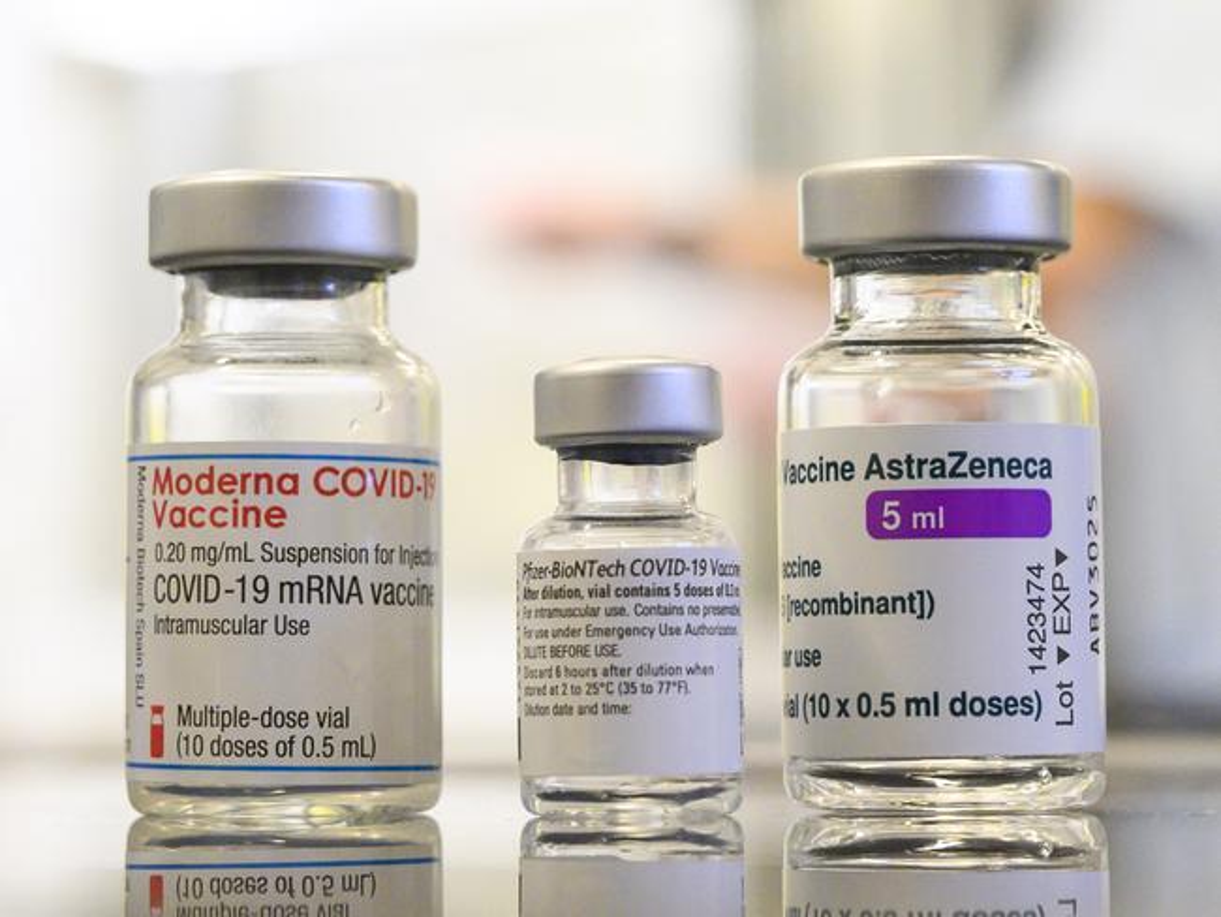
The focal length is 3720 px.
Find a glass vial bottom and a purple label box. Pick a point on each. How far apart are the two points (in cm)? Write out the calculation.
Glass vial bottom: at (947, 784), depth ≈ 27.8 cm
Purple label box: at (958, 513), depth ≈ 27.6 cm
Difference in the image plane ≈ 2.0 cm
Depth difference = 27.8 - 27.6 = 0.2 cm
Distance = √(difference in the image plane² + depth difference²) = √(2.0² + 0.2²) = 2.0 cm
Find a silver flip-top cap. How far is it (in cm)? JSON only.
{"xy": [280, 220], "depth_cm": 28.0}
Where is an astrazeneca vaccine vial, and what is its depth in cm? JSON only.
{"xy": [942, 502], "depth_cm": 27.6}
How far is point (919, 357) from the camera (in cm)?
28.5
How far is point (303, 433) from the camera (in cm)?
28.8
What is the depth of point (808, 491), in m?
0.282
